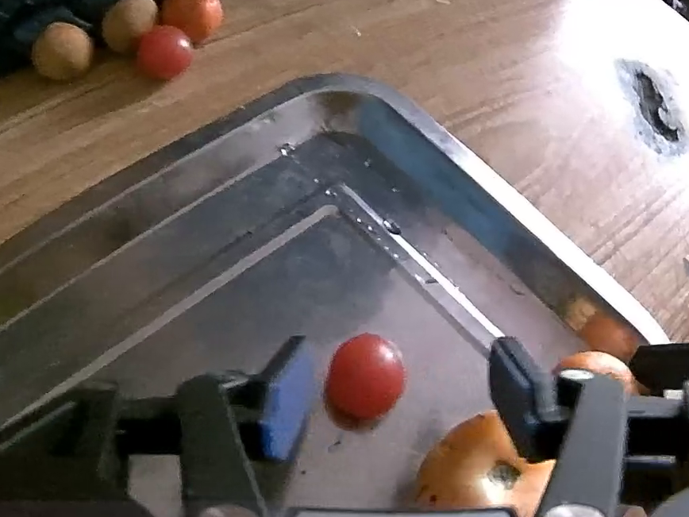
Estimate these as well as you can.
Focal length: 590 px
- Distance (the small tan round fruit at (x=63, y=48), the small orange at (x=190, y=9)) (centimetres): 6
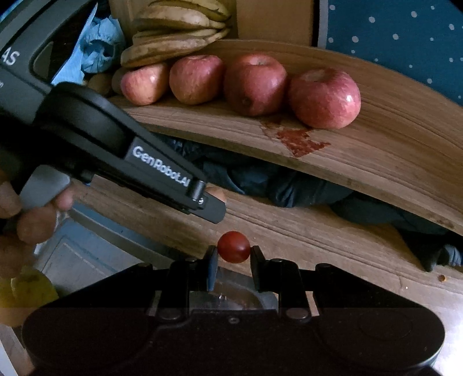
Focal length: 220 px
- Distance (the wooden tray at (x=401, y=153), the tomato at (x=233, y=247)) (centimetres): 19
